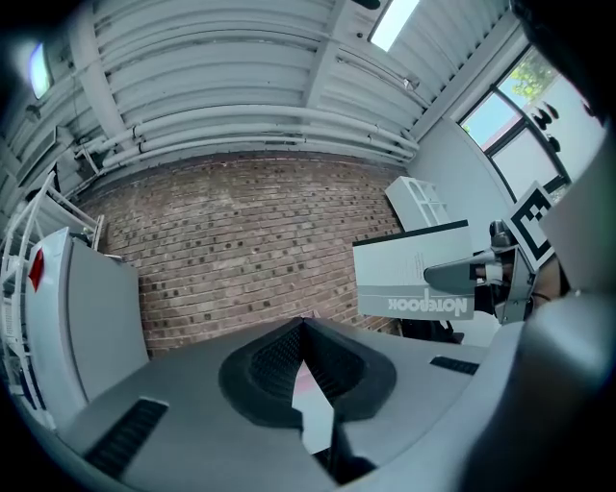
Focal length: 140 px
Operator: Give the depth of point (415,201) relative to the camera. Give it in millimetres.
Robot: 1169
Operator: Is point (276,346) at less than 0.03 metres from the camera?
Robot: No
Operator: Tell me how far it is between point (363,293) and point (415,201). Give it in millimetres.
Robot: 1411
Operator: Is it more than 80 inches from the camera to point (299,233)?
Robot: No
